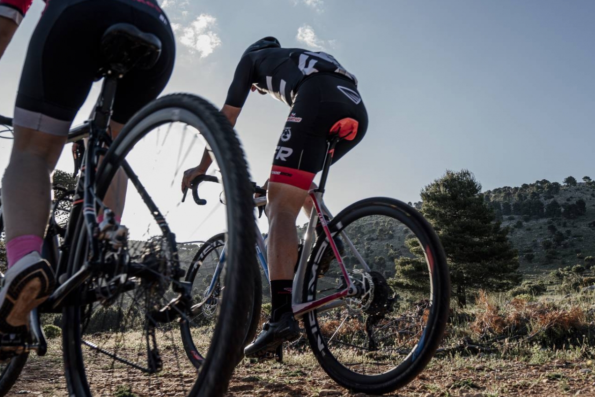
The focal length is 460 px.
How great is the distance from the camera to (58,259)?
2549 mm

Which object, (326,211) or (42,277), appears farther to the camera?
(326,211)

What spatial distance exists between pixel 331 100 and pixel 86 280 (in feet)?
5.96

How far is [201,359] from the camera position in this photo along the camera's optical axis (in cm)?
359

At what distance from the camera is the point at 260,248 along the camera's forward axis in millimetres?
3614

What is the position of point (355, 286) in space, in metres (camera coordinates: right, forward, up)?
(0.36, 2.83, -0.54)

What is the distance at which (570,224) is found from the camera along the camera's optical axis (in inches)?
2363

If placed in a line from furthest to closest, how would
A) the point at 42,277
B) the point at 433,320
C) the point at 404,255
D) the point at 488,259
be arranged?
the point at 404,255 > the point at 488,259 > the point at 433,320 > the point at 42,277

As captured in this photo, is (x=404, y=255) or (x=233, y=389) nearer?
(x=233, y=389)

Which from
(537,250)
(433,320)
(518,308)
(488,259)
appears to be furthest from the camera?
(537,250)

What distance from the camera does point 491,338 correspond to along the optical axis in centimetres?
603

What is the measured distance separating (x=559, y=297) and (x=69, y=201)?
20.7m

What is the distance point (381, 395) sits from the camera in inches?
102

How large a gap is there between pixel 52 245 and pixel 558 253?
55.5 m

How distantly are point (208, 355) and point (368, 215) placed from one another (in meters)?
1.80

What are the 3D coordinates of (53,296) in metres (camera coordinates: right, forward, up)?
(-1.01, 2.11, -0.41)

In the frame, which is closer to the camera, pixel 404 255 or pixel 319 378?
pixel 319 378

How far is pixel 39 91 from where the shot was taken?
213cm

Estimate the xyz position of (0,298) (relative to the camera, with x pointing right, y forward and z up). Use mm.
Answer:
(-1138, 1971, -387)

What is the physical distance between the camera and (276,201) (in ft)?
10.2

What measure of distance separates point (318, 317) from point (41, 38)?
2.21 m

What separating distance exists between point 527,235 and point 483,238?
3538cm

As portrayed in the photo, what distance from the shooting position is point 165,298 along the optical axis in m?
1.91
